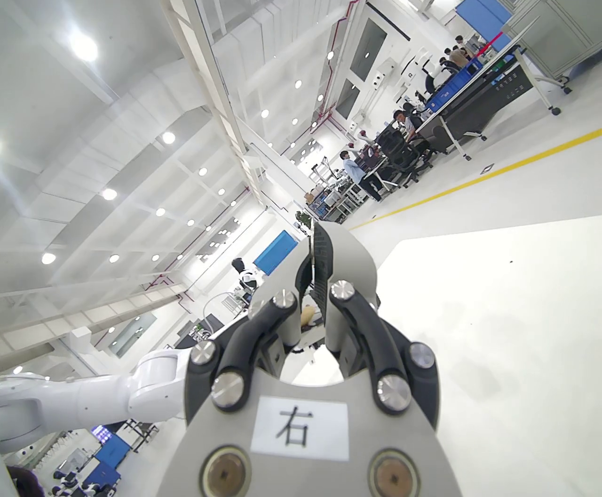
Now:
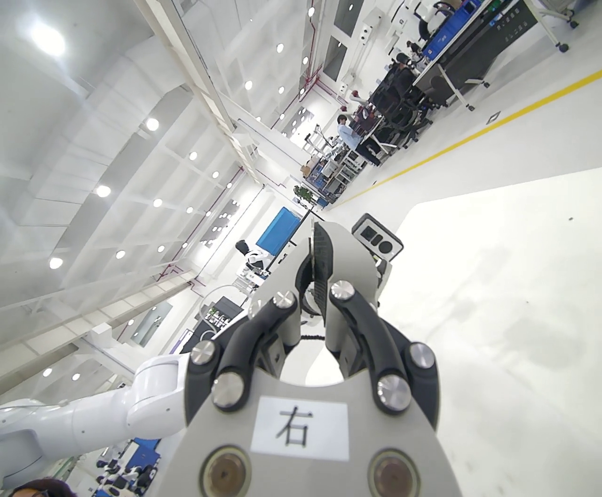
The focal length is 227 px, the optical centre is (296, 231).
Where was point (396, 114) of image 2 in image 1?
[398, 156]
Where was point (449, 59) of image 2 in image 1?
[451, 112]
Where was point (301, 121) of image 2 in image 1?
[310, 151]
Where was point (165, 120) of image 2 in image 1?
[181, 136]
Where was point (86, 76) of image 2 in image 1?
[113, 86]
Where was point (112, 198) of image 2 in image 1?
[116, 202]
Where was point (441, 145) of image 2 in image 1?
[439, 188]
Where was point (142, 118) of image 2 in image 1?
[160, 131]
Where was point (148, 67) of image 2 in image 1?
[173, 86]
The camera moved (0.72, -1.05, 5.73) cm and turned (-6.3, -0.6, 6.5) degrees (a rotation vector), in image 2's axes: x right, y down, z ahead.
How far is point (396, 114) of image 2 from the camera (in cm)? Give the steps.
Match in image 1: (398, 156)
Lens distortion: small
Corrected for the turn = (398, 156) rotated by (6.3, 0.6, -6.5) degrees = (395, 115)
Shift in x = 395 − 396 = -1 px, too small to triangulate
Estimated depth ≈ 326.3 cm
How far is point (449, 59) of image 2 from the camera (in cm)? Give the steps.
Match in image 1: (451, 112)
Lens distortion: too large to triangulate
Estimated depth ≈ 202.3 cm
